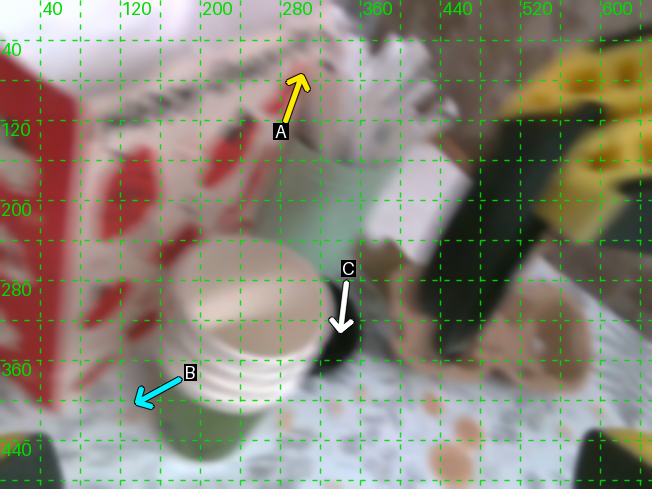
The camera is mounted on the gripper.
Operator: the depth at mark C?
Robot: ~20.0 in.
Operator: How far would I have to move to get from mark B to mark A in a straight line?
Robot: ~10.2 in.
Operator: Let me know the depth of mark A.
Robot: ~15.7 in.
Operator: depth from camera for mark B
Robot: ~16.8 in.
